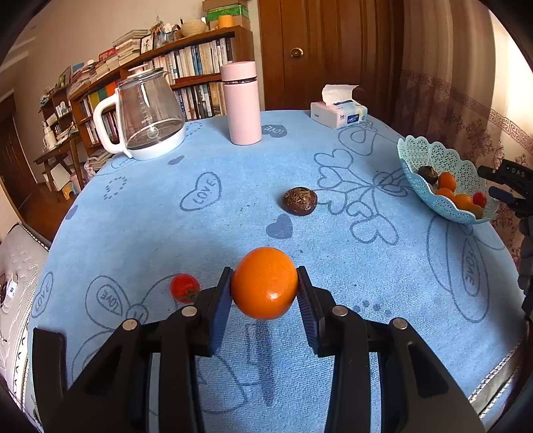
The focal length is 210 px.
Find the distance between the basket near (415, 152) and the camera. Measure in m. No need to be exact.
0.29

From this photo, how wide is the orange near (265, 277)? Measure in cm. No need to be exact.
3

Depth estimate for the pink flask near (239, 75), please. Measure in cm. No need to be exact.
28

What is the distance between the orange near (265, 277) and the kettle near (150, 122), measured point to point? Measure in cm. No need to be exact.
40

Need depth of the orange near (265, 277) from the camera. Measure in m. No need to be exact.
0.10

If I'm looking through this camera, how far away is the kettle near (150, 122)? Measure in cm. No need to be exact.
34

